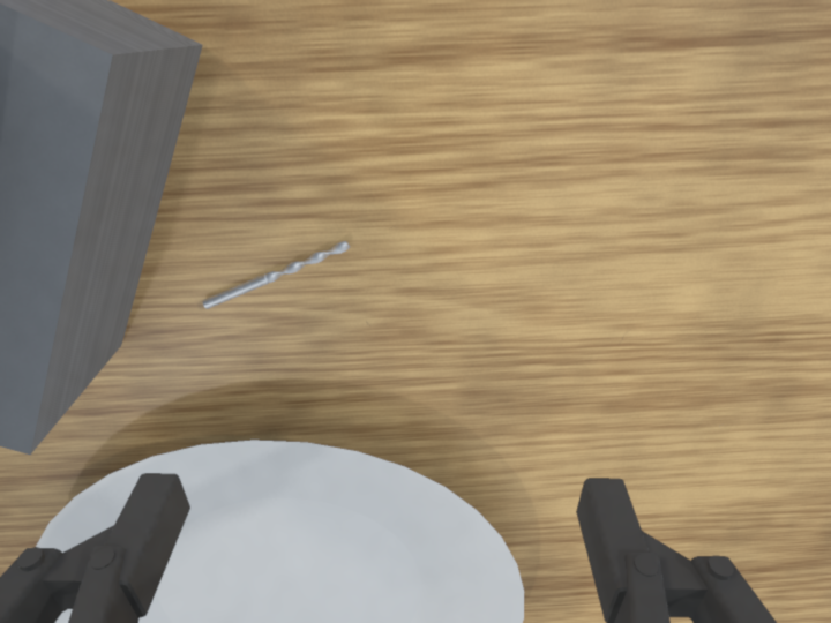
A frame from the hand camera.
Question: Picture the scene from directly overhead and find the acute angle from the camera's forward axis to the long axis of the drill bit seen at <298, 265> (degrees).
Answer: 72°

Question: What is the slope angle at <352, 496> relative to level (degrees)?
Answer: 17°

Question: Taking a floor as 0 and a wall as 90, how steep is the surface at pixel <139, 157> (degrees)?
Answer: 90°

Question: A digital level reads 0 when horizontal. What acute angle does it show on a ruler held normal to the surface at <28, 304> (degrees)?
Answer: 90°

